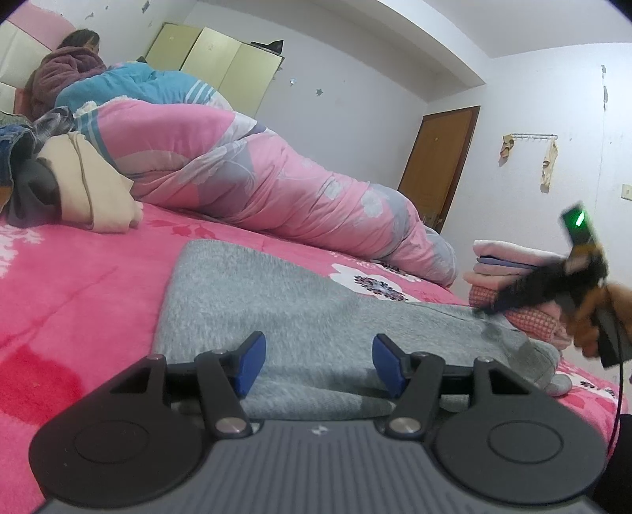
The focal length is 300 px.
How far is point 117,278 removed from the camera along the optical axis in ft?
0.640

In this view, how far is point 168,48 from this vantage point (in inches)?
60.16

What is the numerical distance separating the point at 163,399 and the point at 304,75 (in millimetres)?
2904

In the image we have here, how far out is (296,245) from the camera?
71.0 centimetres

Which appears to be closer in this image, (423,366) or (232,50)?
(423,366)

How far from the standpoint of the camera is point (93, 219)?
0.873ft

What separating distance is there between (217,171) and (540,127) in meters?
2.101

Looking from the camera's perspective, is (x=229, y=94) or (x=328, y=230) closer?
(x=328, y=230)

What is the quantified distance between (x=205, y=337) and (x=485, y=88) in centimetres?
292.4

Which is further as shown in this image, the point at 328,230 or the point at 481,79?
the point at 481,79

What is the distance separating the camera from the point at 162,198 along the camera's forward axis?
53.8 cm

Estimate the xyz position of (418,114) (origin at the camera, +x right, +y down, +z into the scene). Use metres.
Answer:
(1.067, -1.696, 2.723)

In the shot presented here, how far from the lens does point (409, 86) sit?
8.490 ft

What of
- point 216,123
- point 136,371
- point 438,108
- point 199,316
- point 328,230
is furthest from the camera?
point 438,108

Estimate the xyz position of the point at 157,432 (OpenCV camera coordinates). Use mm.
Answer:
(-38, 37, 53)

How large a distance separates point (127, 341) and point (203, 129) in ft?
1.793

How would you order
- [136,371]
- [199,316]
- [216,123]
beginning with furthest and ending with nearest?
[216,123]
[199,316]
[136,371]

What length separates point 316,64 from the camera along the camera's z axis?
7.497 ft

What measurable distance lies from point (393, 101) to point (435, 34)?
3.178 ft

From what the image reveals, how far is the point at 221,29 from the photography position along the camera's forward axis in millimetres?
1907

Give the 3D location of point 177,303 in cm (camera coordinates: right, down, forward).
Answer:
(-8.1, 1.8, 15.5)

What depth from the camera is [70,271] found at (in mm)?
163

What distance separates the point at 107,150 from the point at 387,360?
60.8cm
